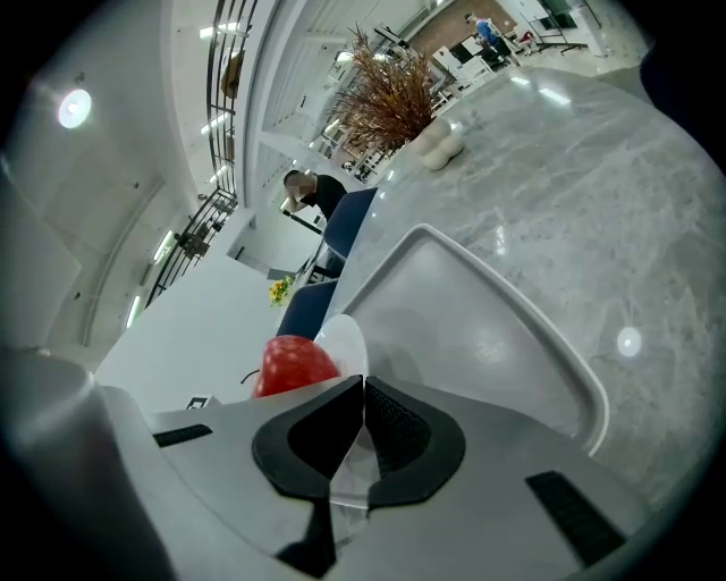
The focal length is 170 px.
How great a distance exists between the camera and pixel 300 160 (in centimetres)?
228.0

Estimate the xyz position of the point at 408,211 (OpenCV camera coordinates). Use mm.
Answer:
(93, -174, 331)

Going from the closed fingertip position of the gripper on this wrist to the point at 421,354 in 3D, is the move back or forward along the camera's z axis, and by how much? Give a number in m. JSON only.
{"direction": "forward", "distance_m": 0.054}

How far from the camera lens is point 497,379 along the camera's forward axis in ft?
0.31

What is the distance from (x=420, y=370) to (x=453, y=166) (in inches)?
14.11

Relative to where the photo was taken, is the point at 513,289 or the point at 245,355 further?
the point at 245,355

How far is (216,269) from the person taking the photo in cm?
218.0

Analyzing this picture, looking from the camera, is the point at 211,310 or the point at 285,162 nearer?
the point at 211,310

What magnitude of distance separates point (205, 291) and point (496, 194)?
315.5cm

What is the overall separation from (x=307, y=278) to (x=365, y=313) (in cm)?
91.8

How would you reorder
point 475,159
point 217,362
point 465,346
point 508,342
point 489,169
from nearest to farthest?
point 508,342 < point 465,346 < point 489,169 < point 475,159 < point 217,362

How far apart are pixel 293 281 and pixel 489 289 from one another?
1.23 metres

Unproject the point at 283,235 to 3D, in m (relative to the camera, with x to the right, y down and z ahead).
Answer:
(-2.454, -1.797, 4.749)

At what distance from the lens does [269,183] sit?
3863 mm

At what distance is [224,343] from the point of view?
203.0 centimetres

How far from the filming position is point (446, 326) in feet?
0.49

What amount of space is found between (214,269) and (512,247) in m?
3.23

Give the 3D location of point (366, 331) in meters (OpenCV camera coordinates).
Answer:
(0.004, 0.056, 0.255)

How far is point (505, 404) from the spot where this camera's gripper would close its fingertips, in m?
0.10

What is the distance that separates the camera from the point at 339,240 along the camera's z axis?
62.7 centimetres

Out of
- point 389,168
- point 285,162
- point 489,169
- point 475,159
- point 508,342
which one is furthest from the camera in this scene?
point 285,162

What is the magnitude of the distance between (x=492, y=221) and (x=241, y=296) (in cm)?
297.9

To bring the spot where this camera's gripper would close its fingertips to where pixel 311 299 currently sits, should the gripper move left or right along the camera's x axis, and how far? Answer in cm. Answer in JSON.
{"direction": "left", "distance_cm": 17.4}

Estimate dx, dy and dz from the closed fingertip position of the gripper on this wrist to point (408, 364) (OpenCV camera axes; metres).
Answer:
(0.054, 0.020, 0.062)

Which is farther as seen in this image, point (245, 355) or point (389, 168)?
point (245, 355)

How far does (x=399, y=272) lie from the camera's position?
0.24 m

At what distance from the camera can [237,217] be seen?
3.50 metres
